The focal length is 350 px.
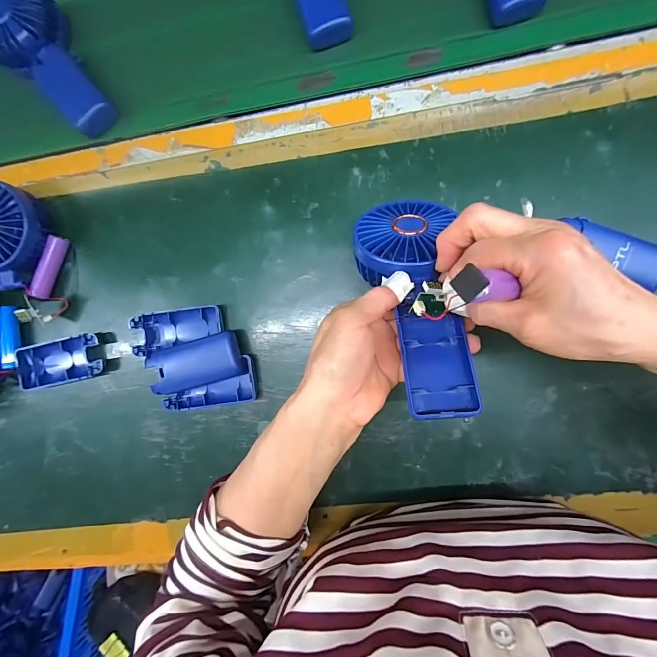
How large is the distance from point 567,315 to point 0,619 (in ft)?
4.95

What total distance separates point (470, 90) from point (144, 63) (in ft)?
1.11

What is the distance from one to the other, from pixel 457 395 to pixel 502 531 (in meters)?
0.09

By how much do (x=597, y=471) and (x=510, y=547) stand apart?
15.3 centimetres

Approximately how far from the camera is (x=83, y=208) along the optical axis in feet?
1.19

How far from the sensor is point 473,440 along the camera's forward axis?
1.060ft

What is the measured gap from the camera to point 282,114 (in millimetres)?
333

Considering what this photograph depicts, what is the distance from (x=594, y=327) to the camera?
0.578ft

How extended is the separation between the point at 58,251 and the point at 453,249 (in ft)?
1.25

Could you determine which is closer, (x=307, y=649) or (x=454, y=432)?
(x=307, y=649)

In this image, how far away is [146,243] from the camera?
0.36 m

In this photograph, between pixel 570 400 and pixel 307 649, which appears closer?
pixel 307 649

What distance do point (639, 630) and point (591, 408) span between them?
17.3 cm

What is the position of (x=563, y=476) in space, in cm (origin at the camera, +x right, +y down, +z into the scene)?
(20.5, 12.9, 31.7)

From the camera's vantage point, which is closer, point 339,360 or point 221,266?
point 339,360

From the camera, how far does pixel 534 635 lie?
0.599ft

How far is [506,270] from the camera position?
0.19 metres

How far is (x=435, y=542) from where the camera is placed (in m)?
0.23

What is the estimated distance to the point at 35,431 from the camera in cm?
37.0

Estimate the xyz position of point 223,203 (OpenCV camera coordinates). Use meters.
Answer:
(-0.105, -0.125, 0.341)

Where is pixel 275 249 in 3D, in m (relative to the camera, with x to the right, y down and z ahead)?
(-0.053, -0.078, 0.338)
